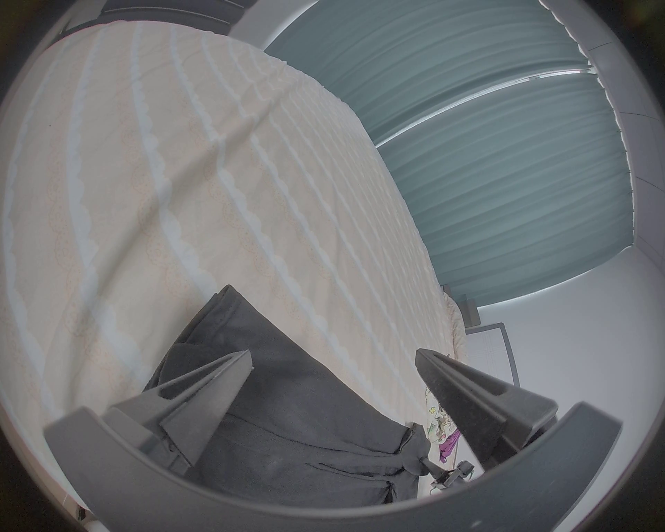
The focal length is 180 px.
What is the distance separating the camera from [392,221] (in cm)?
64.9

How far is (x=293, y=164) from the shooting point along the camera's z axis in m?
0.271

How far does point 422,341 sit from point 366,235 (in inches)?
15.70

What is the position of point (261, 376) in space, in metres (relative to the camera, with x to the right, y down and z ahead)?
(-0.059, 0.092, 0.130)

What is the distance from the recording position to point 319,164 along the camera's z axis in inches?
13.42

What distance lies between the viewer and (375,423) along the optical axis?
0.724 ft

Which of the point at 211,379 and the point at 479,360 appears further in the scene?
the point at 479,360

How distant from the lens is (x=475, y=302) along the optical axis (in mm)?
1580

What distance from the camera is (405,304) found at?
492 millimetres

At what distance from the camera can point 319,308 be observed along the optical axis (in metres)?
0.224

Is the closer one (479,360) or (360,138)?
(360,138)

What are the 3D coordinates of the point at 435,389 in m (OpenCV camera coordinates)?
(0.048, 0.057, 0.066)

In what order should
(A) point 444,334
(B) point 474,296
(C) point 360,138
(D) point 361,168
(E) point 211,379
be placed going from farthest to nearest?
(B) point 474,296 > (A) point 444,334 > (C) point 360,138 > (D) point 361,168 > (E) point 211,379

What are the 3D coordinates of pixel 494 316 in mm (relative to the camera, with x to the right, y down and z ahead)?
(1601, 493, 1351)

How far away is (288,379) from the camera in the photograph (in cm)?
14.9

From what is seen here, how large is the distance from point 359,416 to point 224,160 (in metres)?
0.367

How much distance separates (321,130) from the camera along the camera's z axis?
421 millimetres

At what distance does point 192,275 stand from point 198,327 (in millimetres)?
42

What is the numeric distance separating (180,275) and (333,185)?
329mm

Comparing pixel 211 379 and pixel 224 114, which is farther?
pixel 224 114

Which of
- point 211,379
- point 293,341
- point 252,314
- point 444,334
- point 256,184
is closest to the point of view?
point 211,379

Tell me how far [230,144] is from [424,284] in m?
0.856

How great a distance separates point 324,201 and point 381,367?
0.322m
